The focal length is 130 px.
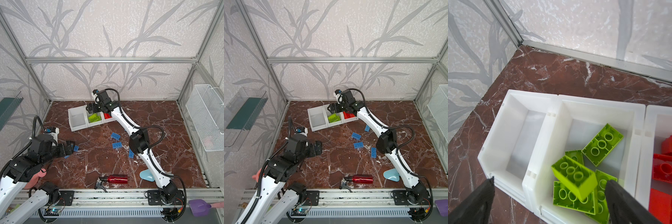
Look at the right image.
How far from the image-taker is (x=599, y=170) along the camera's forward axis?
207 mm

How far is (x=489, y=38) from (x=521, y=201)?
487 mm

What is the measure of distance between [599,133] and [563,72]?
0.184m

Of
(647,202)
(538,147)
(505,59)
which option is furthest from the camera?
(505,59)

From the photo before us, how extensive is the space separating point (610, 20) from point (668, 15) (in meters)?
0.087

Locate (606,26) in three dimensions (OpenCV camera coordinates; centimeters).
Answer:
(9.4, -16.5, 27.4)

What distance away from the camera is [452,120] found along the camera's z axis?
1.426ft

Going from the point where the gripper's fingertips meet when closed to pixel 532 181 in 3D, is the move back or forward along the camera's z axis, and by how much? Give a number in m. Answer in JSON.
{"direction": "forward", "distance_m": 0.079}

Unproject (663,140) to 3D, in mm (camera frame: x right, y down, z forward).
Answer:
(150, 39, 202)

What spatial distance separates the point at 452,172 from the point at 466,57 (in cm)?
34.0

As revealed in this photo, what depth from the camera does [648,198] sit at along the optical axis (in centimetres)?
13.1

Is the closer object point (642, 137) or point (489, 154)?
point (642, 137)

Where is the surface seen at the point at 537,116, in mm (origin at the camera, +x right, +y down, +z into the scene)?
(-56, 12, 304)

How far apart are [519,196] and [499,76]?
367mm

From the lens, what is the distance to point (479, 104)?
0.406 metres

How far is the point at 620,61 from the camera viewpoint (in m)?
0.313

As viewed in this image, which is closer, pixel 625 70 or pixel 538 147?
pixel 538 147

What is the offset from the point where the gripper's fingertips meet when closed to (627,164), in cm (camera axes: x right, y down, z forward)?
(8.5, 0.3, 5.4)

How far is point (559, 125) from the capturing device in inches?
8.28

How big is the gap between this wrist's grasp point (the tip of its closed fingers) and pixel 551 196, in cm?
14.9

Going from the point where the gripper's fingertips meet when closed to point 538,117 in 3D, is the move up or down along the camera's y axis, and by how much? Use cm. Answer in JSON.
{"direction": "up", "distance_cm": 3.8}

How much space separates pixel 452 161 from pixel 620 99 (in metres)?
0.478

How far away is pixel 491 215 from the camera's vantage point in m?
0.251

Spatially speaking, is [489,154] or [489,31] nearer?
[489,154]

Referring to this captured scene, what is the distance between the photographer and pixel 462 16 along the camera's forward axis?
13.87 inches

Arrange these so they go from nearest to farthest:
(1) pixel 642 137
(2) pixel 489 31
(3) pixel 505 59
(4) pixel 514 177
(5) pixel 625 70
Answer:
1. (1) pixel 642 137
2. (4) pixel 514 177
3. (5) pixel 625 70
4. (2) pixel 489 31
5. (3) pixel 505 59

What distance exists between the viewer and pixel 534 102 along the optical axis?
25.7 centimetres
